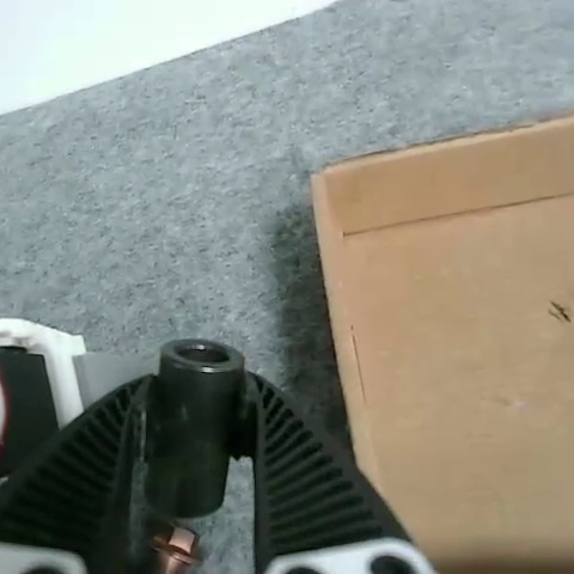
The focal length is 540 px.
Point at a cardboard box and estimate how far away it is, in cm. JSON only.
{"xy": [455, 242], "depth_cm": 23.1}
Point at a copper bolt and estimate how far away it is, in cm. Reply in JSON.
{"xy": [176, 549], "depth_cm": 17.6}
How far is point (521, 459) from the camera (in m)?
0.175
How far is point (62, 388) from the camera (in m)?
0.149
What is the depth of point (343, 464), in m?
0.096
